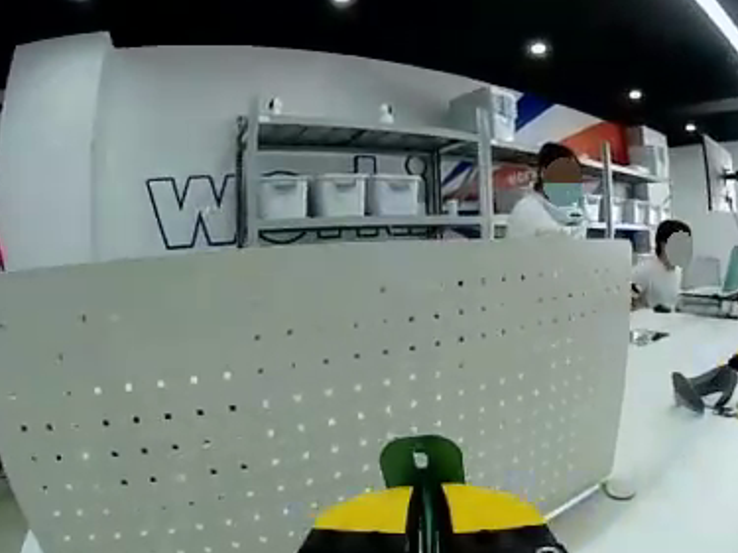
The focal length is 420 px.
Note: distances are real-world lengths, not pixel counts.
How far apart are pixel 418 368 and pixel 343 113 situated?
2.81 metres

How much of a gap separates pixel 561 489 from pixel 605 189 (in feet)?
11.28

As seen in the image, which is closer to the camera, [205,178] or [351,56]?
[205,178]

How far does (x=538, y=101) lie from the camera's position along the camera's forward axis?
360.2cm

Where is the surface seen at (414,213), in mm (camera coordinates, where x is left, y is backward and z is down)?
(-262, -2422, -371)

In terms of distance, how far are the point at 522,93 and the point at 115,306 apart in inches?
159.83

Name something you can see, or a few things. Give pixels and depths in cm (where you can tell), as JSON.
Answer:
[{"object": "shelving rack", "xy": [370, 174]}, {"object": "white wall", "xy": [172, 124], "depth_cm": 237.5}, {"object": "white pegboard panel", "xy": [309, 400], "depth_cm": 31.3}]

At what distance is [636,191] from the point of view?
4127 mm

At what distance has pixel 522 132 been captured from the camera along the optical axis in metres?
3.52

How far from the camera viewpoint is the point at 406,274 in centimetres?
34.1

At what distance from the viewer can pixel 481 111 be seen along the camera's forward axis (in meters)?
2.55

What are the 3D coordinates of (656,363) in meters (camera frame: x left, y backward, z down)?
(-0.831, -0.986, 0.251)

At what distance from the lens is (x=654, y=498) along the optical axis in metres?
0.43

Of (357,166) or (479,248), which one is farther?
(357,166)

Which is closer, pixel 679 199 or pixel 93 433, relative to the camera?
pixel 93 433

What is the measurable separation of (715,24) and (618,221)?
2.15m

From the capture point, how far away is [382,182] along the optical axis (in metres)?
2.32

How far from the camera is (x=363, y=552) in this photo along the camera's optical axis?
0.223ft
